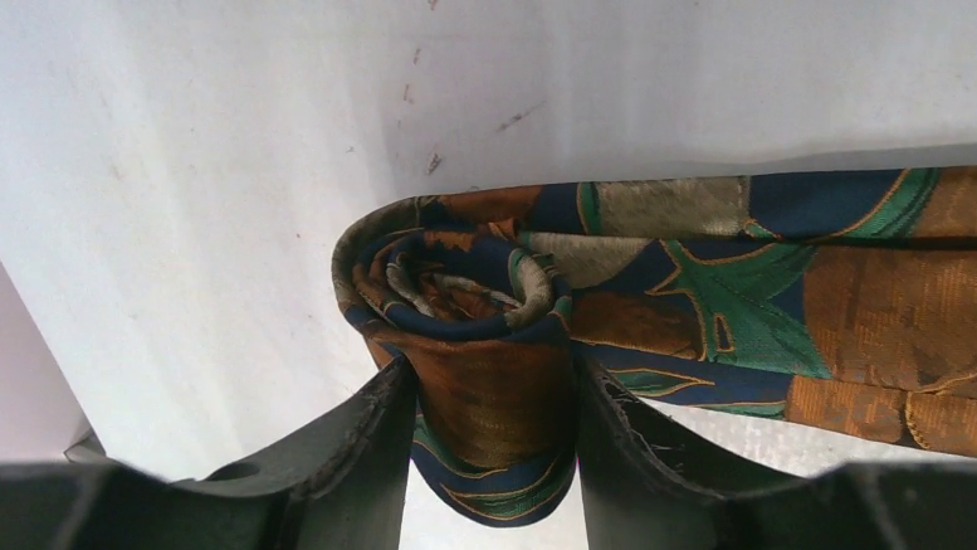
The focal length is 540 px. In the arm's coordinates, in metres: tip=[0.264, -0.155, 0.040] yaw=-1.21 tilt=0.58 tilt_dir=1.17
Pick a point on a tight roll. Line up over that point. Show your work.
Tight roll: pixel (459, 302)
Going straight down, the gripper lands at: (496, 367)
Offset right in the image: about -0.014 m
Offset up in the image: about 0.015 m
Image right, in the arm's axes = (cos(yaw), sin(yaw)) = (cos(-1.21), sin(-1.21)) = (0.353, -0.936)
Image up, in the arm's axes = (-sin(yaw), cos(yaw)) = (0.936, 0.353)
Move = offset right * image right + offset up * image up = -0.014 * (0.353, -0.936) + 0.015 * (0.936, 0.353) = (0.009, 0.018) m
Goal = tip + move = (0.264, -0.155) + (0.009, 0.018) = (0.273, -0.137) m
Length of the move = sqrt(0.009^2 + 0.018^2) = 0.02012 m
Lined up before moving (within 0.02 m)? 0.02012 >= 0.02, so no
